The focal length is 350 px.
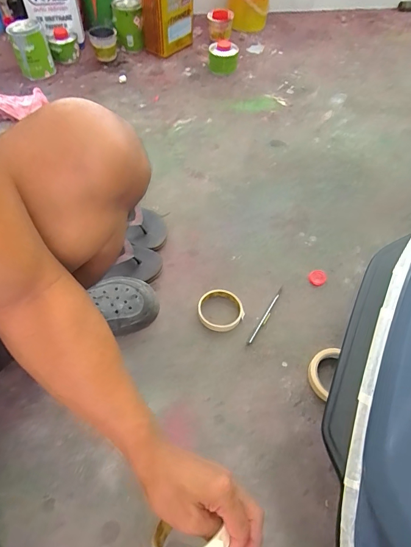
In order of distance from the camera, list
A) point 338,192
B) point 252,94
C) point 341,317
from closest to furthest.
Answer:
1. point 341,317
2. point 338,192
3. point 252,94

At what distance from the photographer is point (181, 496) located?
325 millimetres

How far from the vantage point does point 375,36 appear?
135.1 cm

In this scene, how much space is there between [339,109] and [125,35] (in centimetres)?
76.3

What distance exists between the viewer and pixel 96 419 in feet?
1.11

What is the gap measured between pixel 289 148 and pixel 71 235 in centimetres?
78.8

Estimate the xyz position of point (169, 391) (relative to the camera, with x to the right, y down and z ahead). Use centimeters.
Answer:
(-6.1, 20.4, 59.4)

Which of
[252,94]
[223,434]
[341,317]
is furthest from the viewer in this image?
[252,94]

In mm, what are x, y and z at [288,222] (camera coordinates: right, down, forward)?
(190, -117, 827)

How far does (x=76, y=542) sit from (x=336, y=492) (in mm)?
381

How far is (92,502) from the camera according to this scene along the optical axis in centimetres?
49.7

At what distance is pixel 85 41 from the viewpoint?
1.25 metres

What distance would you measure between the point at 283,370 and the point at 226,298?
0.567 feet

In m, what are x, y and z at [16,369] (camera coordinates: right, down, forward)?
(-0.346, 0.176, 0.625)

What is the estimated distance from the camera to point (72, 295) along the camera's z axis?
0.33 metres

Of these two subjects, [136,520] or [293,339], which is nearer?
[136,520]

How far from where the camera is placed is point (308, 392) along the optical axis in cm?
60.5

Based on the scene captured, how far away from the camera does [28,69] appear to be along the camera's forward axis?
1.14m

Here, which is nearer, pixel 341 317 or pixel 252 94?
pixel 341 317

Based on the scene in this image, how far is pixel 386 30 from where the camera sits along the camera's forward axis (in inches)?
54.40

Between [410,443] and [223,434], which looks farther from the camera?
[223,434]

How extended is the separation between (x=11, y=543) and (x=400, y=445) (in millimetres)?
515

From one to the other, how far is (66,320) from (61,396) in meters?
0.08
